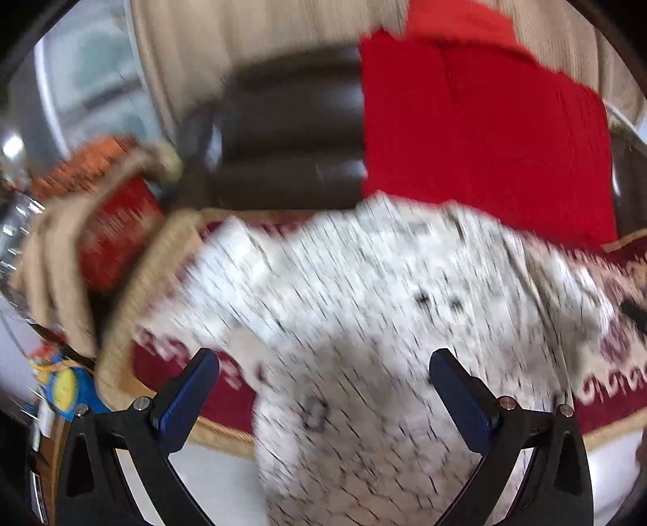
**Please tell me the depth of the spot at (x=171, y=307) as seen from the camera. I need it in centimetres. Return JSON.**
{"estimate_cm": 45.0}

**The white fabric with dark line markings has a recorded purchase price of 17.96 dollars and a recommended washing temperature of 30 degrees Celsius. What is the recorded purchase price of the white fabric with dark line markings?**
The recorded purchase price of the white fabric is 17.96 dollars.

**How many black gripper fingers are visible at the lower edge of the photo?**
Two gripper fingers.

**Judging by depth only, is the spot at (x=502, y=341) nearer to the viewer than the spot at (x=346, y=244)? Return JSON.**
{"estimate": true}

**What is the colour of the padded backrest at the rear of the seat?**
The padded backrest is dark brown.

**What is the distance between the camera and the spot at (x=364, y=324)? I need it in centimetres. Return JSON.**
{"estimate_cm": 32.9}

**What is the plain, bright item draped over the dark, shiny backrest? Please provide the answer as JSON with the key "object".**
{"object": "cloth"}

